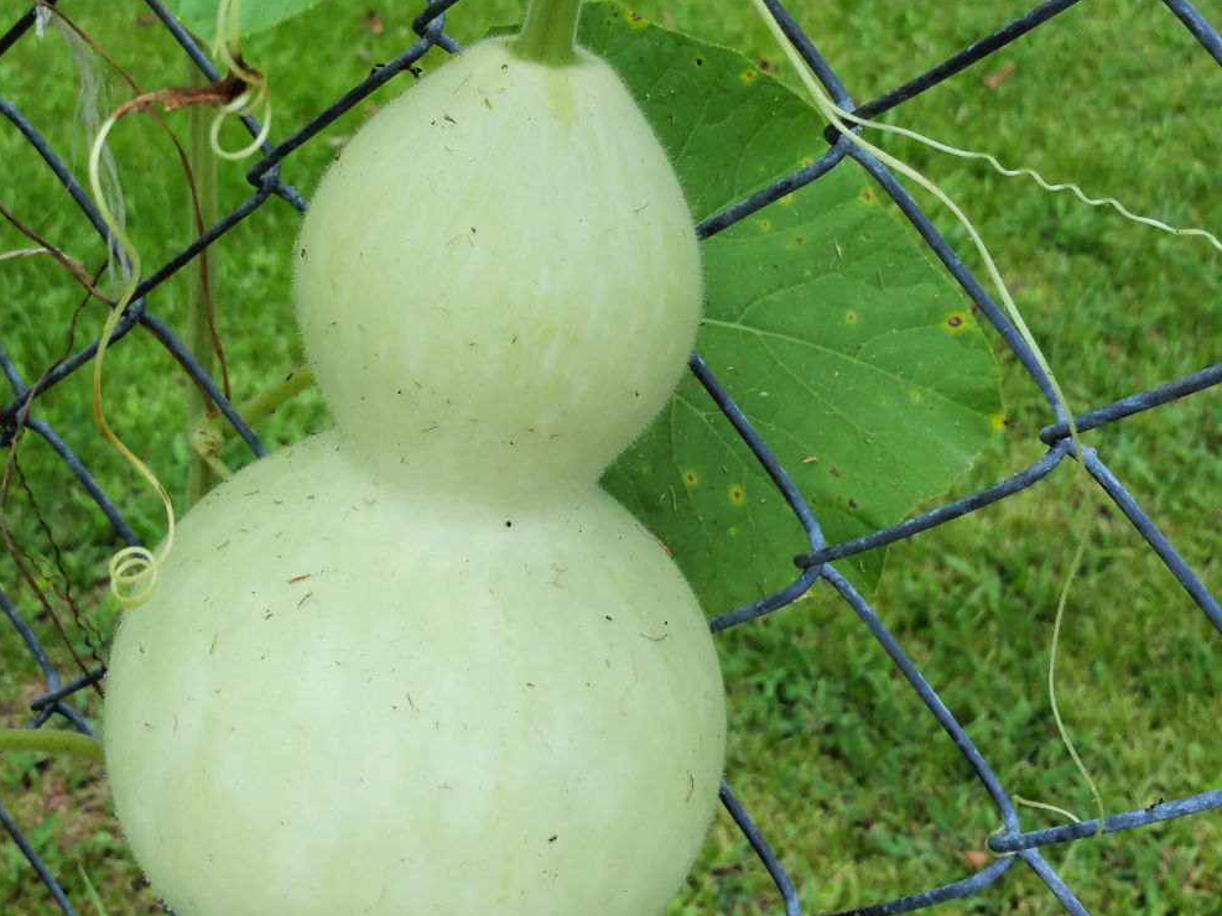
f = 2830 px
- the leaf with yellow spot seen at 790,336 distance from lens: 830 millimetres
- the white gourd seen at 440,581 range from camera: 702 millimetres
